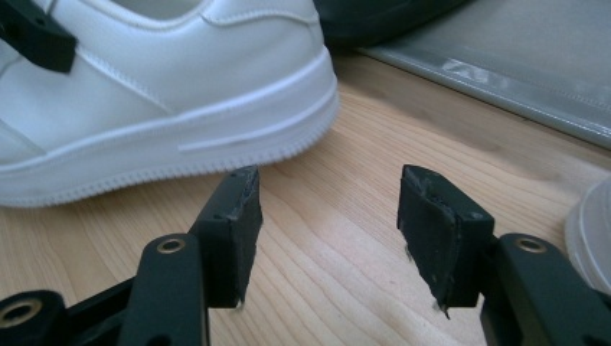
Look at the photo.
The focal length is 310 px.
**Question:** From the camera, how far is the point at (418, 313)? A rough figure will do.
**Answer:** Roughly 6 inches.

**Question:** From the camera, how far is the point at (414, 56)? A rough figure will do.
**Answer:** Roughly 10 inches.

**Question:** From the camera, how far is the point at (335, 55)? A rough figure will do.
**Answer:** Roughly 11 inches.

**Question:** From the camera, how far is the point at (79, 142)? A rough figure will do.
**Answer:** Roughly 7 inches.

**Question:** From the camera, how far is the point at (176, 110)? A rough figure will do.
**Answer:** Roughly 6 inches.

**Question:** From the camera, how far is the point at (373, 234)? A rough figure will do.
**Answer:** Roughly 7 inches.

